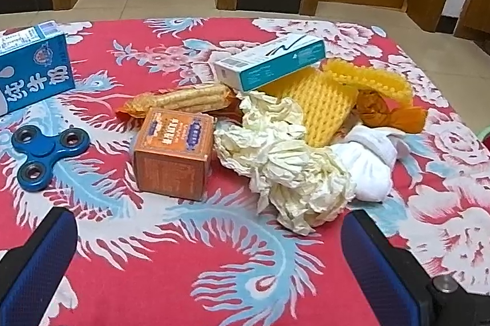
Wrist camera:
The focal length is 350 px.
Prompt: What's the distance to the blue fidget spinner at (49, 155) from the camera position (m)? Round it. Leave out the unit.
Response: 0.26

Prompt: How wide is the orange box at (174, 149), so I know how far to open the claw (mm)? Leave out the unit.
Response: 52

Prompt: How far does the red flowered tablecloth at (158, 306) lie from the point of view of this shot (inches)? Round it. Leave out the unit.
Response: 7

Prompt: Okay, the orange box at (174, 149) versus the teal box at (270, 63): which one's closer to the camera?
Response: orange box

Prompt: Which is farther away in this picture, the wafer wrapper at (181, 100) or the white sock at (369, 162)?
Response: wafer wrapper

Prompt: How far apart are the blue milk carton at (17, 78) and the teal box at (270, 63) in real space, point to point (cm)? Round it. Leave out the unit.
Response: 23

